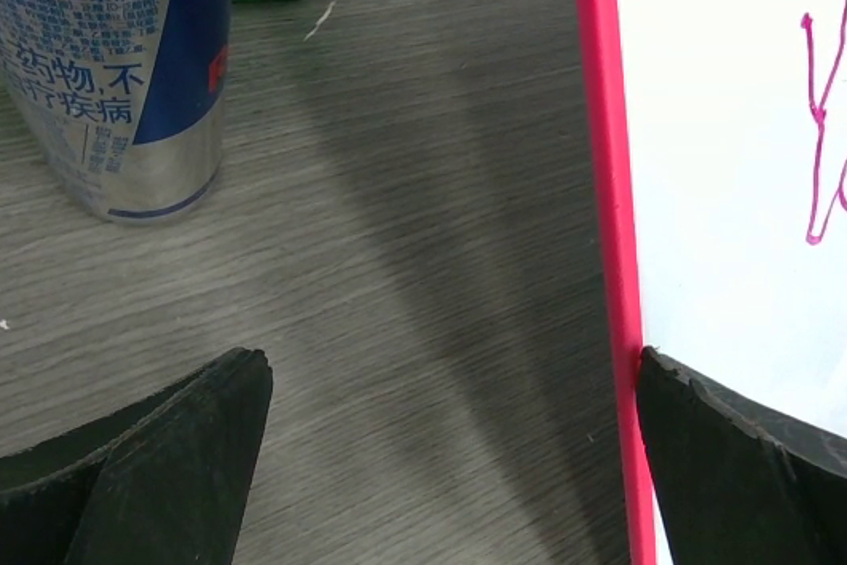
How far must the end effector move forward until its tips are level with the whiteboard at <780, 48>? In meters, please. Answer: 0.051 meters
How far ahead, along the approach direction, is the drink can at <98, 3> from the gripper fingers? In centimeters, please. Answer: 2.1 centimeters
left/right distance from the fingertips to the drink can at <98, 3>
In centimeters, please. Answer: 5.8 centimeters left
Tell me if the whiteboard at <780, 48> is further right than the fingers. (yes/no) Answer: yes
